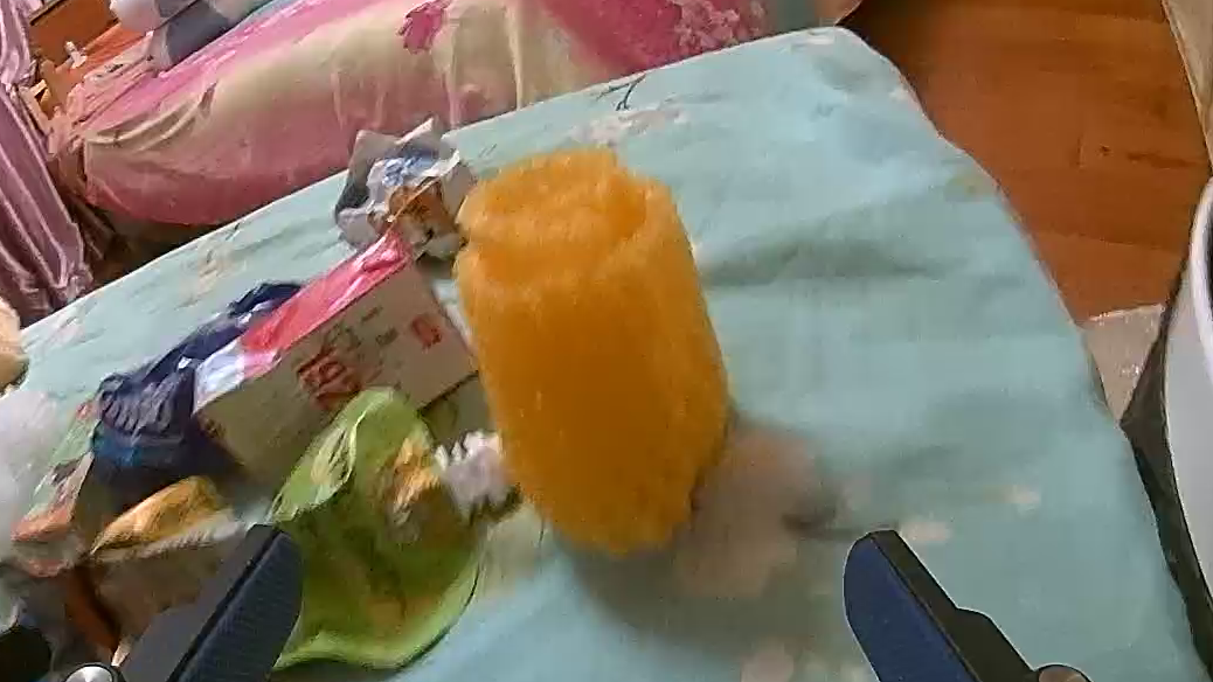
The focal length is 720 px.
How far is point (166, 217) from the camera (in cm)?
122.0
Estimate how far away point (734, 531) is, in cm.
14.9
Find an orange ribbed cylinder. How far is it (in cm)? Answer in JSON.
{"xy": [575, 272], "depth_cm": 12.4}
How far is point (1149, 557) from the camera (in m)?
0.101
